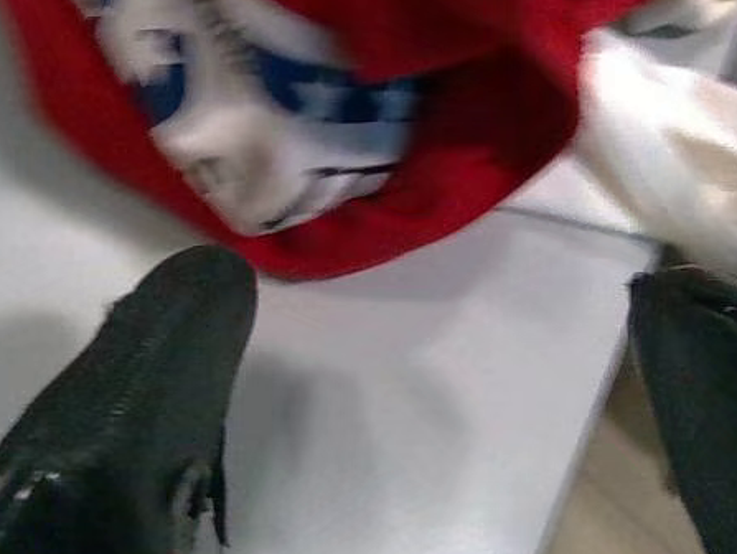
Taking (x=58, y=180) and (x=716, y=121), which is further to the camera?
(x=716, y=121)

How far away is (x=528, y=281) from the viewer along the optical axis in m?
0.209

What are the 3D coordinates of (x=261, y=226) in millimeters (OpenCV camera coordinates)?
(-25, -12, 158)

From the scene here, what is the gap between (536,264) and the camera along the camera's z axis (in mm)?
213

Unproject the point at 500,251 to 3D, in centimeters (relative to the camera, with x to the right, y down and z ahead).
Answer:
(4.1, -0.8, 20.9)

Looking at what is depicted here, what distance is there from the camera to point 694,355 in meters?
0.083

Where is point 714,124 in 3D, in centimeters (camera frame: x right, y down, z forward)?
(12.4, -5.5, 23.2)

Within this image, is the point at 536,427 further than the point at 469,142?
Yes

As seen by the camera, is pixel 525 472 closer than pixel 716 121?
Yes

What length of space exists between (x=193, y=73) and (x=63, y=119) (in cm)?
3.6

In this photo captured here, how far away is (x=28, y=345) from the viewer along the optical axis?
0.142 meters

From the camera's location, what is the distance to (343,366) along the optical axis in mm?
170

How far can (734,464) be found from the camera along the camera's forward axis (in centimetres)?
7.5

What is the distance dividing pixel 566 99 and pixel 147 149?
3.72 inches

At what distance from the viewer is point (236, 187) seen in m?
0.152

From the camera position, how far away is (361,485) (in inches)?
6.21

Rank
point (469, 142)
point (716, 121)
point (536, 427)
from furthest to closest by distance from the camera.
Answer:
point (716, 121) > point (536, 427) > point (469, 142)

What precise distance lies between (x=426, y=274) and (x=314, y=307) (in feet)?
0.123

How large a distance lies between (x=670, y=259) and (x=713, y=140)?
0.148 ft

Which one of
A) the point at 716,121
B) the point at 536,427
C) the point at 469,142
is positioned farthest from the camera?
the point at 716,121

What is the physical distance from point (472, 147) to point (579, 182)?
89mm

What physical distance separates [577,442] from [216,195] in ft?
0.393

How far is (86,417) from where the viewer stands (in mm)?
62
